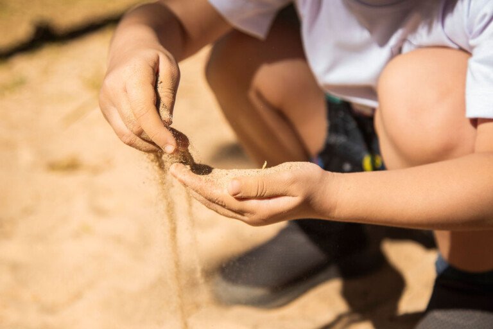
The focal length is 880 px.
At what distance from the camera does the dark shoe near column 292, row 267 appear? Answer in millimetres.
828 millimetres.
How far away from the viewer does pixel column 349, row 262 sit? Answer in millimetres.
845 millimetres.
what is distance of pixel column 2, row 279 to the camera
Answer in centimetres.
83.8 centimetres.
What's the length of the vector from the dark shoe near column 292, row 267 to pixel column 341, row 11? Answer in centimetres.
24.2 centimetres.
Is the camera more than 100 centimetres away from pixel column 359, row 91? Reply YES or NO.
NO.
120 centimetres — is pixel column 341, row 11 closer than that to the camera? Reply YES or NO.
YES.
